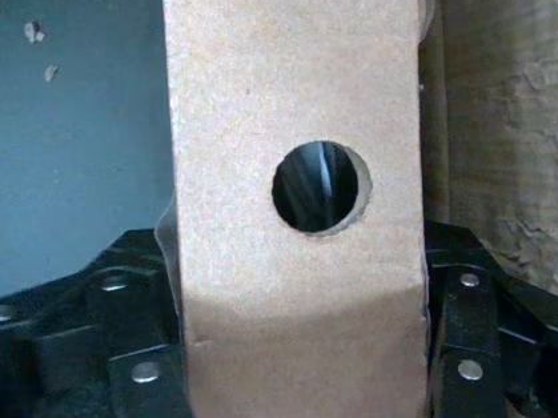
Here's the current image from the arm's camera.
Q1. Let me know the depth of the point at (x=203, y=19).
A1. 0.112 m

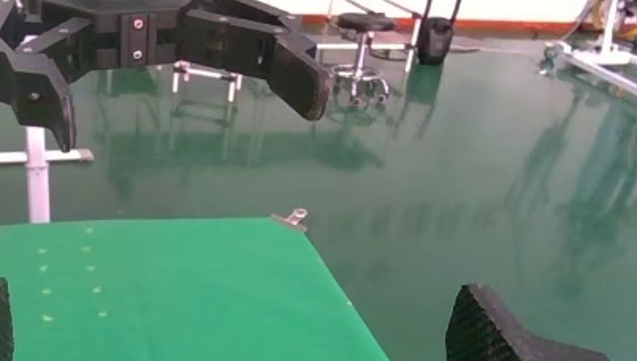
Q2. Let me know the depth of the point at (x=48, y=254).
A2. 1.118 m

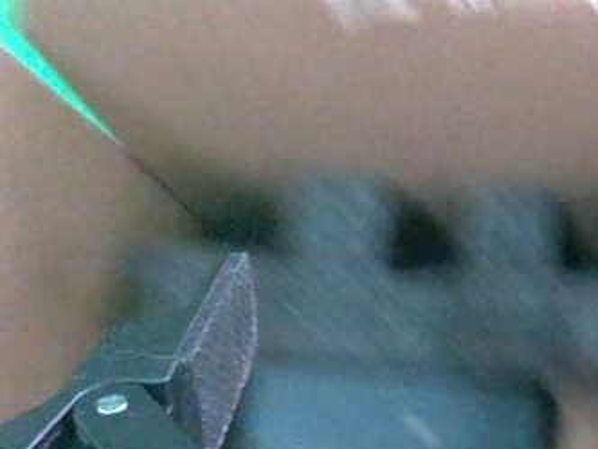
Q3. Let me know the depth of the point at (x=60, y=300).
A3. 0.316 m

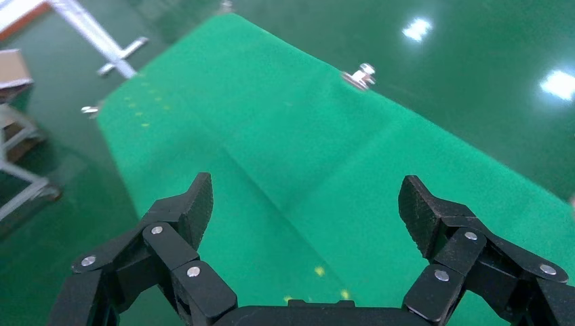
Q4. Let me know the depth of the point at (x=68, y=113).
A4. 2.502 m

